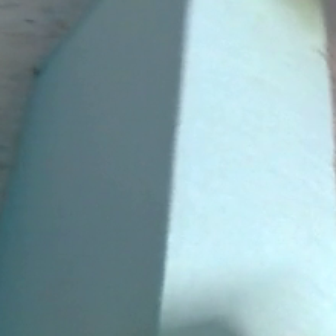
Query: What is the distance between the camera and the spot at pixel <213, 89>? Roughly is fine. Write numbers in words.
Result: One hundred sixteen millimetres.
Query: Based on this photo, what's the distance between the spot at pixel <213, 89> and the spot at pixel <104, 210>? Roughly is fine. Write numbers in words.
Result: Thirty-three millimetres.
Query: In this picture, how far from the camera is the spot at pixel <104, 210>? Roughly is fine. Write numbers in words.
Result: One hundred twenty-one millimetres.
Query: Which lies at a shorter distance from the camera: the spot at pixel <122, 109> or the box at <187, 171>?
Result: The box at <187, 171>.
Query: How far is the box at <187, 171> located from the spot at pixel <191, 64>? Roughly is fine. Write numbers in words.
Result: Twenty-three millimetres.
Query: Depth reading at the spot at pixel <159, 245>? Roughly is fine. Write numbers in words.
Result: Ninety-eight millimetres.
